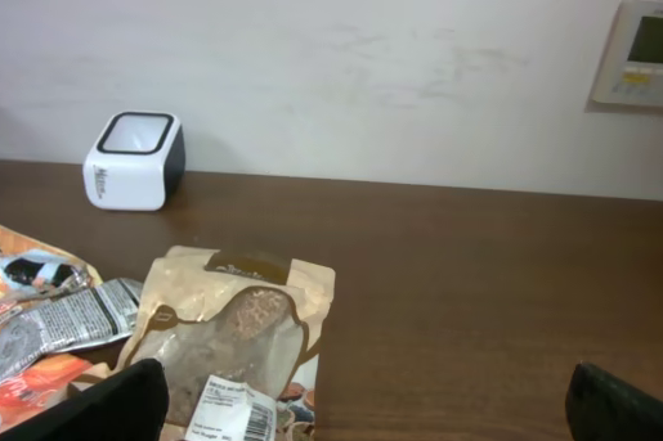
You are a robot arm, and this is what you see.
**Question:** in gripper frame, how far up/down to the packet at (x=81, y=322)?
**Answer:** down: 10.8 cm

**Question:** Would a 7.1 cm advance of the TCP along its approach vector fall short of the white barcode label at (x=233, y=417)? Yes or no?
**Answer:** yes

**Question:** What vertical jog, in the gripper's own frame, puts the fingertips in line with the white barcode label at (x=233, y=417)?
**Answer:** down: 12.6 cm

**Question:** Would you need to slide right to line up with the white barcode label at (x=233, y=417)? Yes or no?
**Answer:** no

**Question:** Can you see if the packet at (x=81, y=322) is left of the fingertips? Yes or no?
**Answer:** yes

